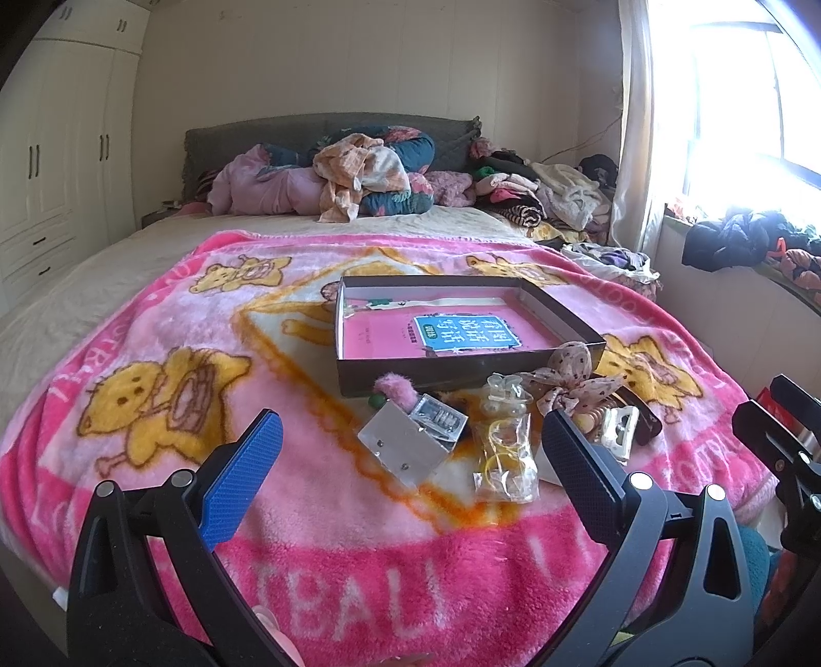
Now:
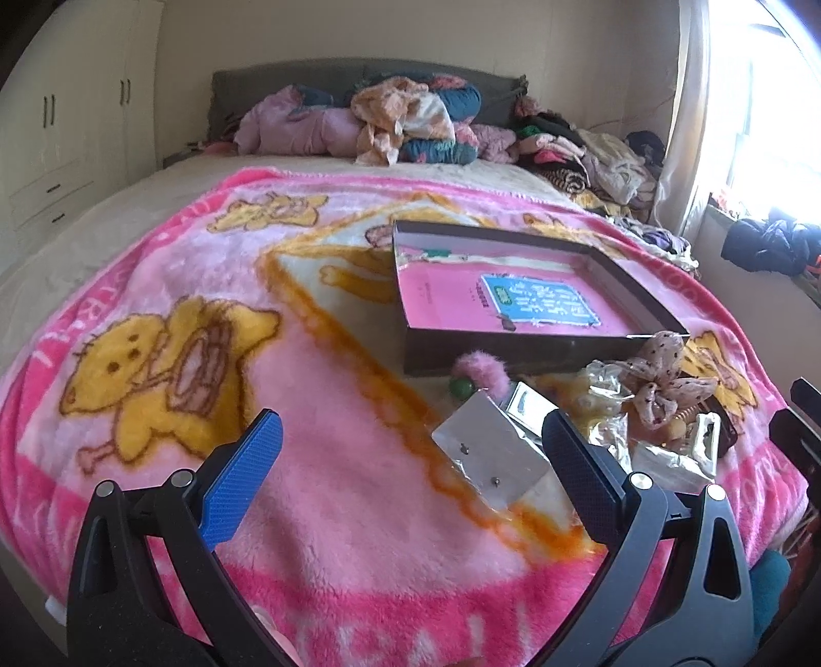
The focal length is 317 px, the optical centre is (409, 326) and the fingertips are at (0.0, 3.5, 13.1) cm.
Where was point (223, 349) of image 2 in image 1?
[209, 385]
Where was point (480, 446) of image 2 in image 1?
[392, 441]
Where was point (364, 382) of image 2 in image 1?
[312, 403]
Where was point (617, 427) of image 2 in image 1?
[520, 425]
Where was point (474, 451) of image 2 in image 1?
[389, 445]
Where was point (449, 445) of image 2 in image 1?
[370, 441]
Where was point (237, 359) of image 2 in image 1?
[219, 391]
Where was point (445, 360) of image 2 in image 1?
[369, 383]
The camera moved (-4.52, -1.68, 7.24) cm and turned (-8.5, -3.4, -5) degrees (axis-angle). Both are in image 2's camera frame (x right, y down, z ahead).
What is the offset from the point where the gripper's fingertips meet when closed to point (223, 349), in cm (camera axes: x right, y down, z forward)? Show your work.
In image 1: (209, 385)
Lens distortion: too large to triangulate
Depth ≈ 21.0 cm
Right of the camera ≈ -14.0 cm
Down from the camera ≈ 1.7 cm
Offset = (right, down, depth) - fingertips = (-14.0, 1.7, 21.0) - (0.0, 3.5, 13.1) = (-14.0, -1.8, 7.9) cm
Between the fingers? no
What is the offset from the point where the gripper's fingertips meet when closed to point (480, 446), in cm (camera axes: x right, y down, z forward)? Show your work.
In image 1: (392, 441)
Lens distortion: too large to triangulate
Depth ≈ 16.7 cm
Right of the camera ≈ 4.0 cm
Down from the camera ≈ 6.8 cm
Offset = (right, down, depth) - fingertips = (4.0, 6.8, 16.7) - (0.0, 3.5, 13.1) = (4.0, 3.3, 3.6) cm
Between the fingers? no
